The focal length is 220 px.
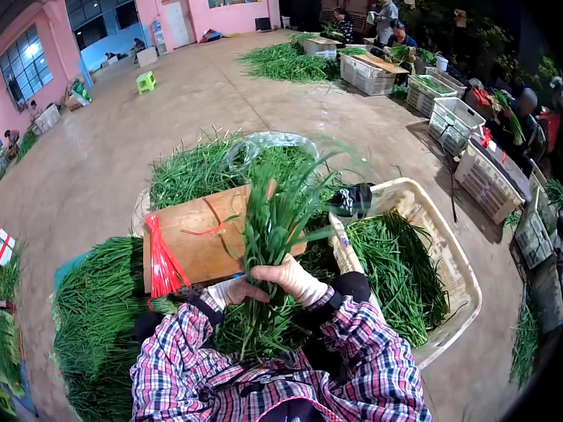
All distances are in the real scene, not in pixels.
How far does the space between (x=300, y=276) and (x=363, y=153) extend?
4.187ft

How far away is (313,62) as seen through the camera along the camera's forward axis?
86.69 inches

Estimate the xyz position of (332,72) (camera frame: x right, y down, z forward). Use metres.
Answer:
(0.694, -1.731, 2.274)

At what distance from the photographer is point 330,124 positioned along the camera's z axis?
161.4 cm

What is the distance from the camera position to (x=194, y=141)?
60.91 inches

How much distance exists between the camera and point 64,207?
1.092 m

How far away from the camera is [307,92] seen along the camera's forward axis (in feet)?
6.513

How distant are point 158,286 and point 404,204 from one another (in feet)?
3.529

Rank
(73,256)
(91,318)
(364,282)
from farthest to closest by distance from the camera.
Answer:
(73,256) → (91,318) → (364,282)

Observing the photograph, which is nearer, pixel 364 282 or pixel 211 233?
pixel 364 282

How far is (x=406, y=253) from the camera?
0.823 meters

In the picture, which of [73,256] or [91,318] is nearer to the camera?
[91,318]

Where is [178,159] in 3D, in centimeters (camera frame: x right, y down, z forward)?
(-73.1, -36.9, 139.4)

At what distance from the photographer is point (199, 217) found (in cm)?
78.6

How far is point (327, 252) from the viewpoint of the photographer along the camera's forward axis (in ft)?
3.101

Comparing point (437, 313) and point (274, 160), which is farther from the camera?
point (274, 160)

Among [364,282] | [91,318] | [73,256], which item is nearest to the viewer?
[364,282]

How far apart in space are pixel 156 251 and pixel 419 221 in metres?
1.085

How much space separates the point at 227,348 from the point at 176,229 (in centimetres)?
47.2

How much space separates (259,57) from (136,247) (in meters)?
3.138

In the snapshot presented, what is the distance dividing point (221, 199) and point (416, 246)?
0.887 metres

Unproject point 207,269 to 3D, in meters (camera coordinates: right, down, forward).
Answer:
(-0.243, 0.201, 0.680)

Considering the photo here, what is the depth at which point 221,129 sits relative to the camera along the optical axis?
1.632 m
